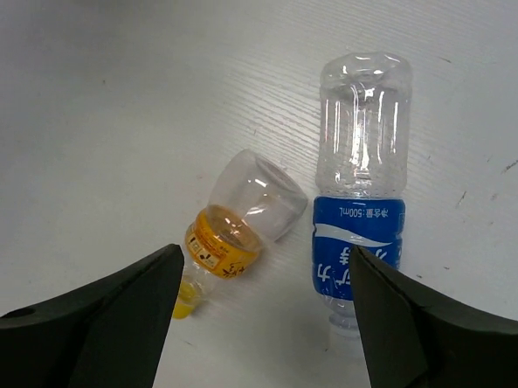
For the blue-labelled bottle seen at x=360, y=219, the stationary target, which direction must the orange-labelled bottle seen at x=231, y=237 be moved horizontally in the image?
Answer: right
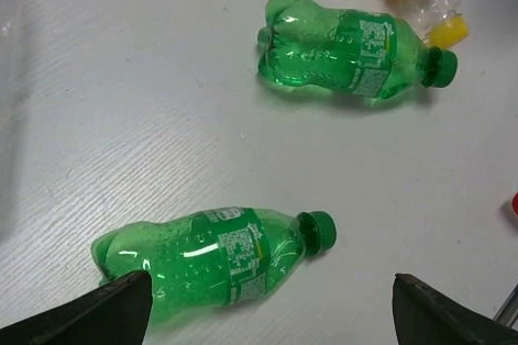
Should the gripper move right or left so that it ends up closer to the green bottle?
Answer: right
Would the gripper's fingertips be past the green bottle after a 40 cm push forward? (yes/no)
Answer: Yes
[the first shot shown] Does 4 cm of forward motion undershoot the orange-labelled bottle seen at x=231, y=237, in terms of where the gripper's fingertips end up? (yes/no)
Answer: Yes
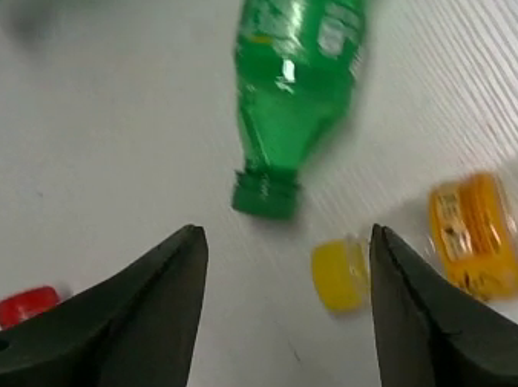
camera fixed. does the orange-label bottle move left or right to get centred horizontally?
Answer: left
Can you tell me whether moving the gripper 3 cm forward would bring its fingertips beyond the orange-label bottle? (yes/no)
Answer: No
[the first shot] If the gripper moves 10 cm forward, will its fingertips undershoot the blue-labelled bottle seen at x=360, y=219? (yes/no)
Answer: No
